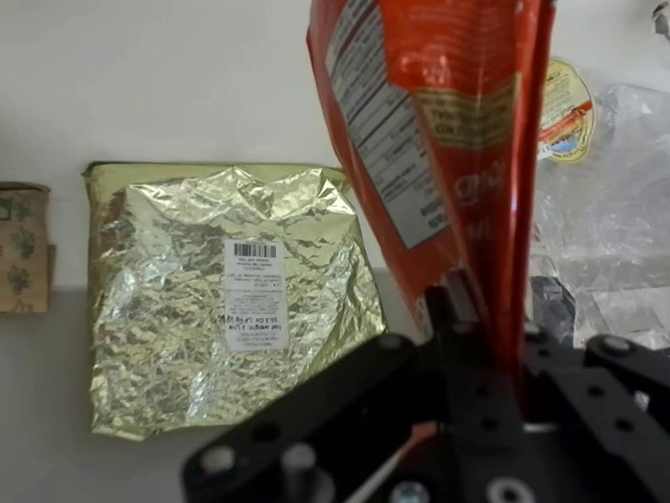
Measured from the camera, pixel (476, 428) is 0.086 m away.
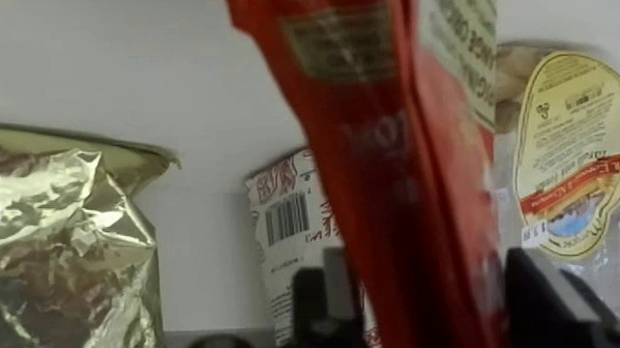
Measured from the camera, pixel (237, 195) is 0.483 m away.
